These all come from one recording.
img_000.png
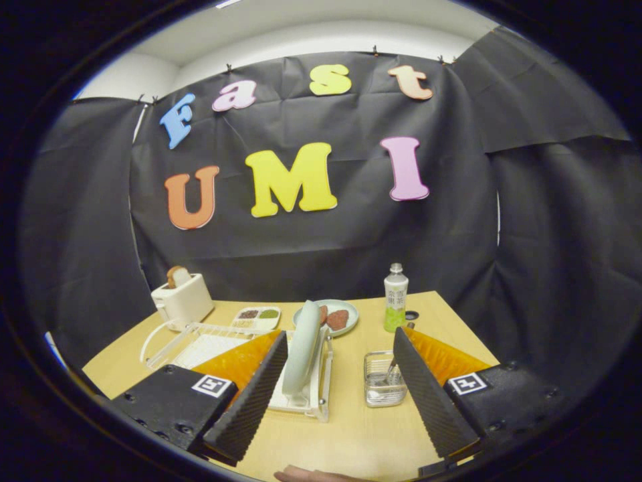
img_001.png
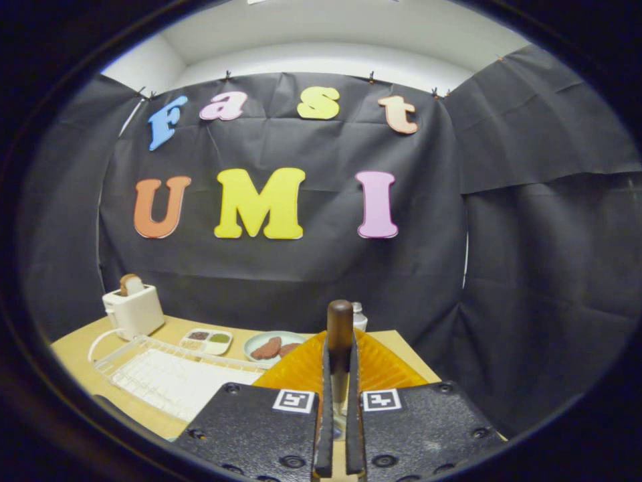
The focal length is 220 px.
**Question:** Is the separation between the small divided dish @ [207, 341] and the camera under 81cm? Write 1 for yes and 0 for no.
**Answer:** 1

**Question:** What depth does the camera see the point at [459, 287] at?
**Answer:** 79.3cm

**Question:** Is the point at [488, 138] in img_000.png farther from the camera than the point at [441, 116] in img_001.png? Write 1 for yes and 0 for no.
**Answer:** 0

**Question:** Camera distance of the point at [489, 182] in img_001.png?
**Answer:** 64.0cm

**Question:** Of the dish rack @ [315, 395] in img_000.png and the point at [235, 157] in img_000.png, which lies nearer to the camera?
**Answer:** The dish rack @ [315, 395] in img_000.png

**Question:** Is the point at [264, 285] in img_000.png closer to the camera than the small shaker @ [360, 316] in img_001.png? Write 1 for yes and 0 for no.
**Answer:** 0

